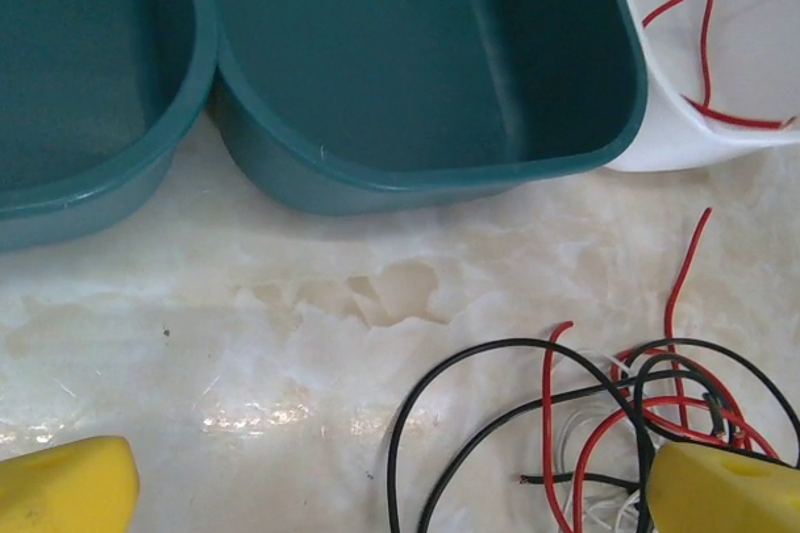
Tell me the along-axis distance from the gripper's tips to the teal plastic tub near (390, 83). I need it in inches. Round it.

7 in

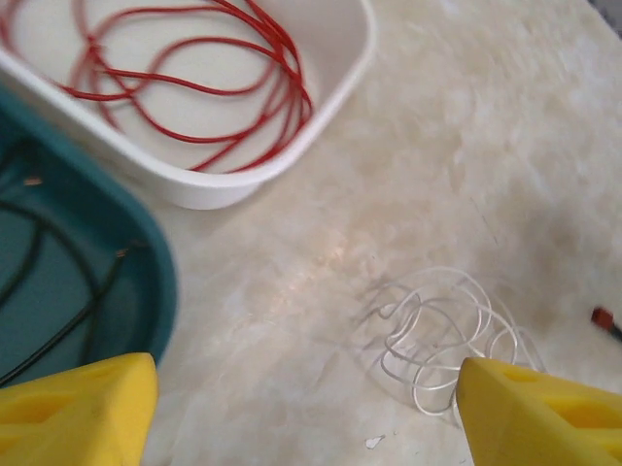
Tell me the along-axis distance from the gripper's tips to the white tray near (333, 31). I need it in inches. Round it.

7 in

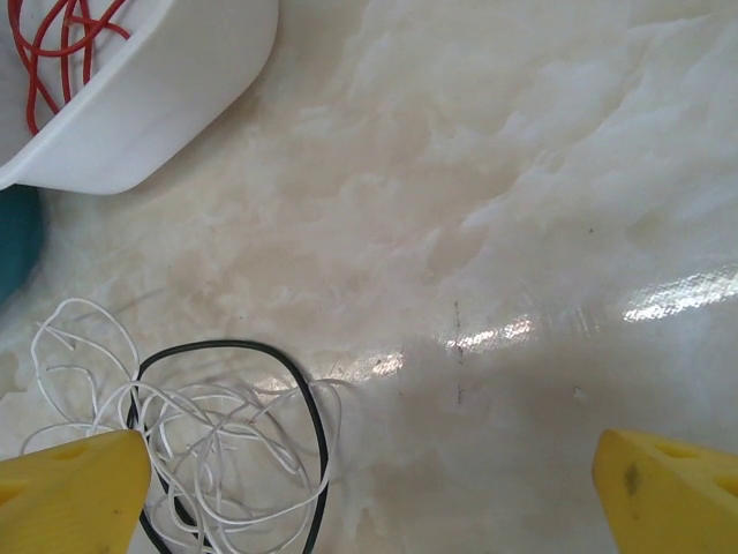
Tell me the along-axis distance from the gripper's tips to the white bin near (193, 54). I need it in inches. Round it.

4 in

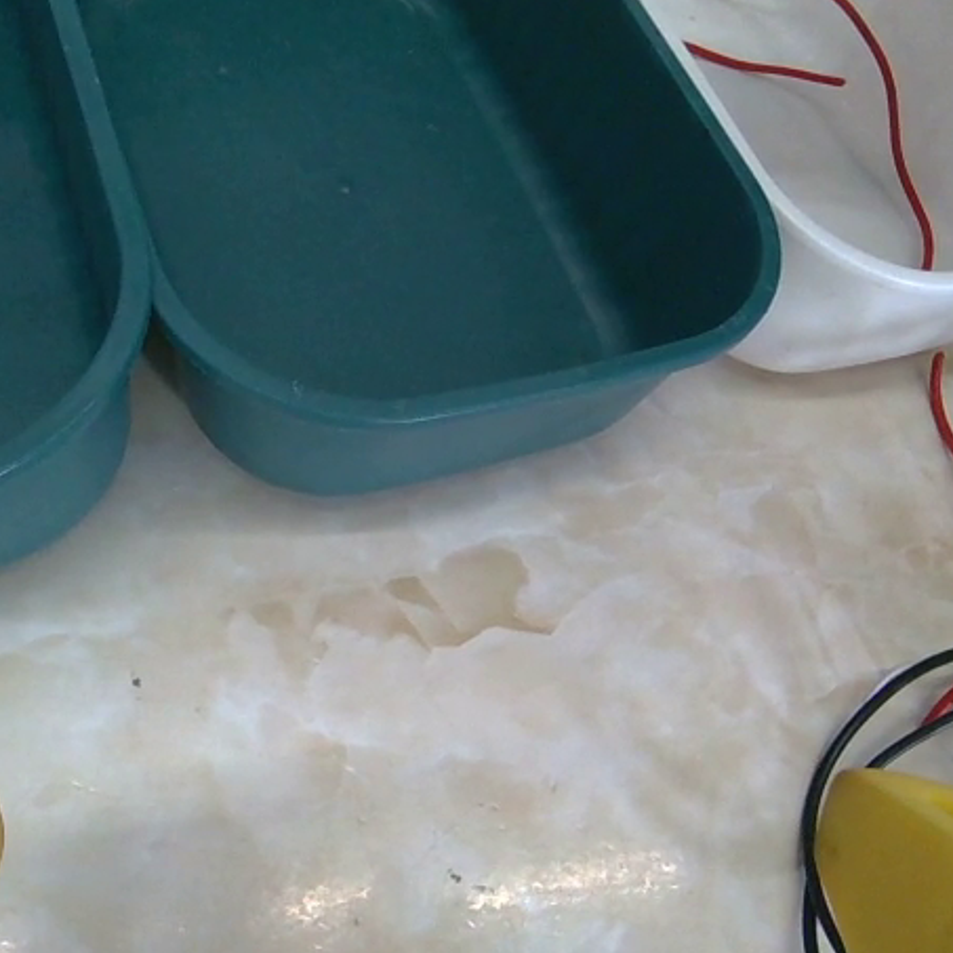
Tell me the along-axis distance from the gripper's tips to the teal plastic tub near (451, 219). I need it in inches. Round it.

9 in

